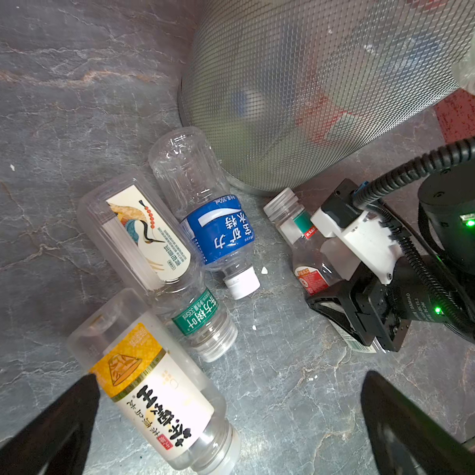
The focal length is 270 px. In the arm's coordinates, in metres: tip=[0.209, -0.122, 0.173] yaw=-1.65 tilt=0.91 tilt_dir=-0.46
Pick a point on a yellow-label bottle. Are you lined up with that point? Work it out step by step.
Yellow-label bottle: pixel (152, 395)
Spot straight below the gripper: (157, 367)
Gap right in the image: about -0.001 m
Gap up in the image: about -0.016 m
Image right, in the arm's axes = (cos(yaw), sin(yaw)) = (cos(-1.65), sin(-1.65)) = (-0.079, -0.997)
Image up, in the arm's axes = (-sin(yaw), cos(yaw)) = (0.997, -0.079)
Move = gap right * image right + gap up * image up = -0.001 * (-0.079, -0.997) + (-0.016) * (0.997, -0.079) = (-0.016, 0.002) m
Goal = tip + move = (0.209, -0.122) + (-0.016, 0.002) = (0.193, -0.120) m
Distance to move = sqrt((-0.016)^2 + 0.002^2) = 0.016 m
Lined up (within 0.02 m)? 0.016 < 0.02, so yes
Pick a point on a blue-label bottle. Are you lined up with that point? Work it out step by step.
Blue-label bottle: pixel (219, 234)
Spot straight below the gripper: (157, 367)
Gap right in the image: about 0.046 m
Gap up in the image: about 0.100 m
Image right, in the arm's axes = (cos(yaw), sin(yaw)) = (cos(-1.65), sin(-1.65)) = (-0.079, -0.997)
Image up, in the arm's axes = (-sin(yaw), cos(yaw)) = (0.997, -0.079)
Move = gap right * image right + gap up * image up = 0.046 * (-0.079, -0.997) + 0.100 * (0.997, -0.079) = (0.096, -0.054) m
Goal = tip + move = (0.209, -0.122) + (0.096, -0.054) = (0.305, -0.176) m
Distance to move = sqrt(0.096^2 + (-0.054)^2) = 0.110 m
Lined up (within 0.02 m)? 0.110 >= 0.02, so no
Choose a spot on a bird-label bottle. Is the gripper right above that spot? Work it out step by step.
Bird-label bottle: pixel (141, 234)
Spot straight below the gripper: (157, 367)
Gap right in the image: about -0.021 m
Gap up in the image: about 0.089 m
Image right, in the arm's axes = (cos(yaw), sin(yaw)) = (cos(-1.65), sin(-1.65)) = (-0.079, -0.997)
Image up, in the arm's axes = (-sin(yaw), cos(yaw)) = (0.997, -0.079)
Move = gap right * image right + gap up * image up = -0.021 * (-0.079, -0.997) + 0.089 * (0.997, -0.079) = (0.090, 0.014) m
Goal = tip + move = (0.209, -0.122) + (0.090, 0.014) = (0.299, -0.108) m
Distance to move = sqrt(0.090^2 + 0.014^2) = 0.091 m
Lined up (within 0.02 m)? 0.091 >= 0.02, so no
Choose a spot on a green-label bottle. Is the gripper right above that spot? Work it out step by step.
Green-label bottle: pixel (202, 325)
Spot straight below the gripper: (157, 367)
Gap right in the image: about 0.038 m
Gap up in the image: about 0.028 m
Image right, in the arm's axes = (cos(yaw), sin(yaw)) = (cos(-1.65), sin(-1.65)) = (-0.079, -0.997)
Image up, in the arm's axes = (-sin(yaw), cos(yaw)) = (0.997, -0.079)
Move = gap right * image right + gap up * image up = 0.038 * (-0.079, -0.997) + 0.028 * (0.997, -0.079) = (0.025, -0.040) m
Goal = tip + move = (0.209, -0.122) + (0.025, -0.040) = (0.234, -0.162) m
Distance to move = sqrt(0.025^2 + (-0.040)^2) = 0.047 m
Lined up (within 0.02 m)? 0.047 >= 0.02, so no
